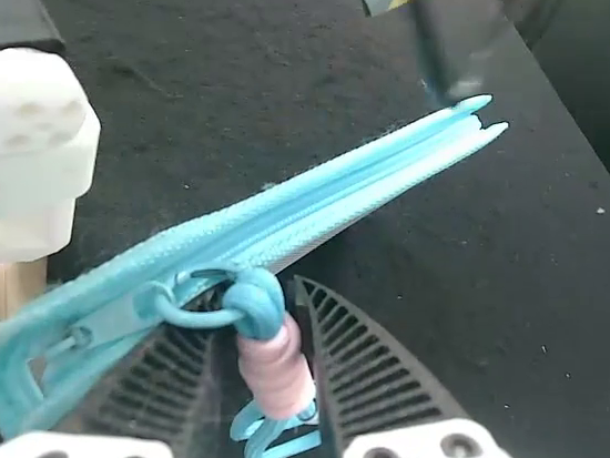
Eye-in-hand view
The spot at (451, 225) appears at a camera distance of 33.8 centimetres.
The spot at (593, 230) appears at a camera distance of 40.0 centimetres.
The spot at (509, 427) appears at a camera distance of 27.6 centimetres.
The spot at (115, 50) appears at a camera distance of 29.6 centimetres.
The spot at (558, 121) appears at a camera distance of 46.7 centimetres.
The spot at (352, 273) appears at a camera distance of 28.7 centimetres.
